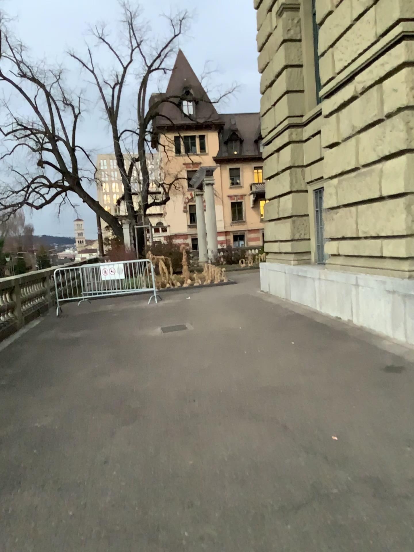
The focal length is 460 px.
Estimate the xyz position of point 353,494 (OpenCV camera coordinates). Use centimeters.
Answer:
(79, 121, 246)

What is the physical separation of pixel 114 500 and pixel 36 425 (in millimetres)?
1521

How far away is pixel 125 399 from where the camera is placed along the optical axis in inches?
168

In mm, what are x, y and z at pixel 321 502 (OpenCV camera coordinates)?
(607, 1225, 2406)

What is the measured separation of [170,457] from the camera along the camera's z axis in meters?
3.07

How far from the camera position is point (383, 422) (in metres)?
3.28

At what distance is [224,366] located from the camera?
4977 millimetres

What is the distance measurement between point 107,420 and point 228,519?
175 centimetres

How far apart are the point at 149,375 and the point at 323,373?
1.82 meters

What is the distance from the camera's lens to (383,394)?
12.5 feet

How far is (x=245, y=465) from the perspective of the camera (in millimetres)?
2852

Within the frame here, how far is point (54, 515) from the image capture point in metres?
2.56

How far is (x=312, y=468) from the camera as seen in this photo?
275cm

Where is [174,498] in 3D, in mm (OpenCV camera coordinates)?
(-178, 1291, 2584)

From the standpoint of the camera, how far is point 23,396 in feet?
15.1
